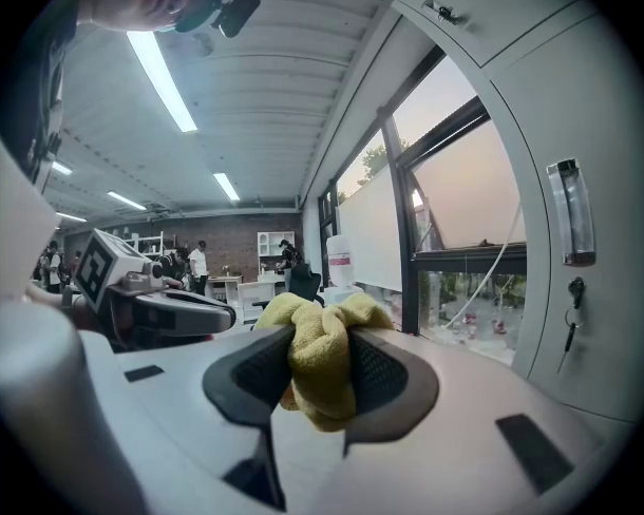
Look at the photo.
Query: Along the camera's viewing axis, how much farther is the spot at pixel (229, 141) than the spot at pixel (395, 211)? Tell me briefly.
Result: 0.27 metres farther.
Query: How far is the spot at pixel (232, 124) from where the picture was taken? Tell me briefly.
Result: I'd say 1.39 metres.
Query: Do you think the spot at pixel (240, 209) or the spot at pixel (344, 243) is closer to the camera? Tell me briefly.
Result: The spot at pixel (344, 243) is nearer.
